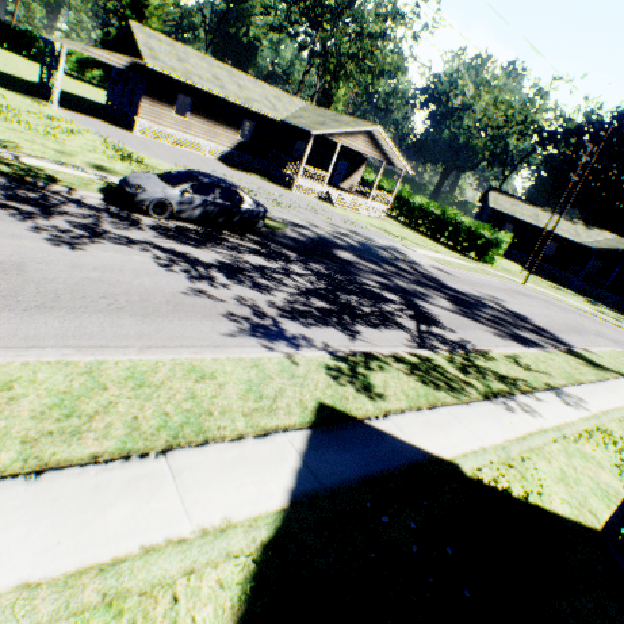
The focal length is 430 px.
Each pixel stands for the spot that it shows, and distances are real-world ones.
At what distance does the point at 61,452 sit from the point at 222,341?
3830 millimetres

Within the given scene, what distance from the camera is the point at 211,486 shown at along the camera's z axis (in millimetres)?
5212

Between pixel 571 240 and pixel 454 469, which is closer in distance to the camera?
pixel 454 469

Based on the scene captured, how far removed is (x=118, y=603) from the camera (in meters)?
3.92

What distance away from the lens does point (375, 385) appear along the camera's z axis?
8.85 meters

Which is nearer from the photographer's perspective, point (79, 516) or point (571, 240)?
point (79, 516)

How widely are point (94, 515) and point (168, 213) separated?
11.2 m

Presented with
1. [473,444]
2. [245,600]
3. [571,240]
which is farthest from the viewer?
[571,240]

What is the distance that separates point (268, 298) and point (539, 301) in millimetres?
22669

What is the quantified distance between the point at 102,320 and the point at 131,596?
484cm

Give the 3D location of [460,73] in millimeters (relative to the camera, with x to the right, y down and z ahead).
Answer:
(26606, -42518, 73483)

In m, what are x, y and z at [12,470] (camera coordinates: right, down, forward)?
(-2.95, 1.55, 4.55)

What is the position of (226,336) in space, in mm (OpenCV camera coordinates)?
(-1668, 457, 8745)

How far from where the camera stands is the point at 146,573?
414 cm

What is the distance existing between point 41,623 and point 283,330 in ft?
22.1

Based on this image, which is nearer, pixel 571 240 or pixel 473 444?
pixel 473 444

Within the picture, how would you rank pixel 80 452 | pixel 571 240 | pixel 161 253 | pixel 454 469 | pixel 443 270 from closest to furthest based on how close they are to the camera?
pixel 80 452
pixel 454 469
pixel 161 253
pixel 443 270
pixel 571 240

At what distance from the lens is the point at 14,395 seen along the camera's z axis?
17.7 ft

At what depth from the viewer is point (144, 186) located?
1346 cm

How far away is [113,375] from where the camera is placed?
634 centimetres

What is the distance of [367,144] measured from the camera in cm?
3308

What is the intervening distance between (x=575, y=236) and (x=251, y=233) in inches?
1651

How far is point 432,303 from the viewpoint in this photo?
16.8m
